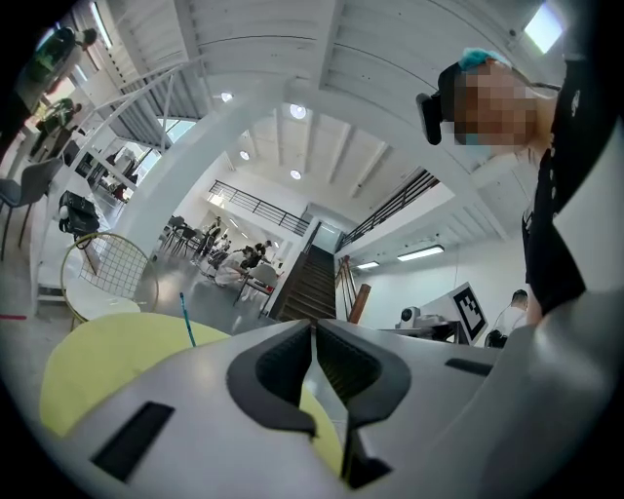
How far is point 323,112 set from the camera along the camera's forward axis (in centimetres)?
120.0

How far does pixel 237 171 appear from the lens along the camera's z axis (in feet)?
21.28

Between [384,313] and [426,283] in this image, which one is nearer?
[426,283]

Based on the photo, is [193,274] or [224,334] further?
[193,274]

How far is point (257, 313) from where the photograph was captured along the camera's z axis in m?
2.27

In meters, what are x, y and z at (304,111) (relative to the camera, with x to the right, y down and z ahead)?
(-0.208, -3.792, 3.184)

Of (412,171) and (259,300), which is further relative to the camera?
(412,171)

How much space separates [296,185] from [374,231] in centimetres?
492.4

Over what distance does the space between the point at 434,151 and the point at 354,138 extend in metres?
4.69

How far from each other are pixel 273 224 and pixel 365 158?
4633mm

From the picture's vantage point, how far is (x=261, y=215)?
19.687 ft

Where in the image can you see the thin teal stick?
(186,320)

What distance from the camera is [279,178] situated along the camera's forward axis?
22.289 ft

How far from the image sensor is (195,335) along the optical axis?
0.34m

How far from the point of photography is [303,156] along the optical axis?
624.5 centimetres

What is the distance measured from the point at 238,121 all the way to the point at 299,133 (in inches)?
223.67

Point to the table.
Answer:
(98, 361)

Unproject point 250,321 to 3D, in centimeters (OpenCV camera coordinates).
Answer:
(-87.8, 101.9, 187.9)

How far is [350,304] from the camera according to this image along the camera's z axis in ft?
9.55
